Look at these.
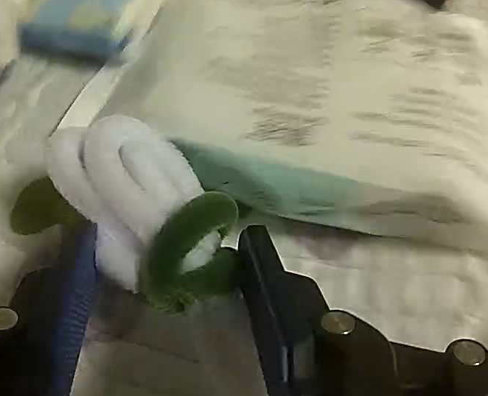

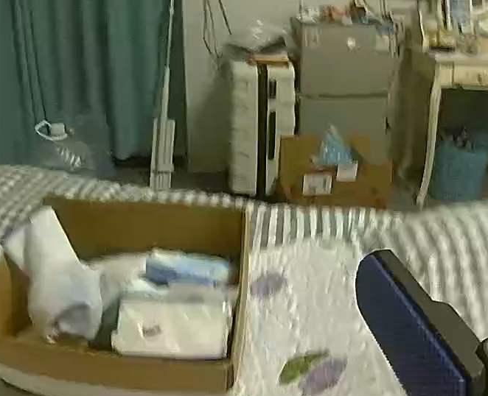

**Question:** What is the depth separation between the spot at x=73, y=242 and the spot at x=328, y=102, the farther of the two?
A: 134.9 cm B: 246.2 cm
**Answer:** A: 134.9 cm

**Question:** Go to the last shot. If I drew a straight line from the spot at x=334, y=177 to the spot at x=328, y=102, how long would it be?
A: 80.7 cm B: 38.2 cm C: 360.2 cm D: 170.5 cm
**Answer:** B: 38.2 cm

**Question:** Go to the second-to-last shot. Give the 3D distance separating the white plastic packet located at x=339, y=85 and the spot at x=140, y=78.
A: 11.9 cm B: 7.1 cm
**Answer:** B: 7.1 cm

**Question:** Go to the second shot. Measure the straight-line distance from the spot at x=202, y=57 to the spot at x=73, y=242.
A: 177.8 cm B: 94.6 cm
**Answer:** A: 177.8 cm

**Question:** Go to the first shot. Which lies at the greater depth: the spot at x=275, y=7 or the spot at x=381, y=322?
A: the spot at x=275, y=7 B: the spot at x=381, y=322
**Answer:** A: the spot at x=275, y=7

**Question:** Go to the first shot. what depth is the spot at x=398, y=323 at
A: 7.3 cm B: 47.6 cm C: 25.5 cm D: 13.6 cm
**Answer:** D: 13.6 cm

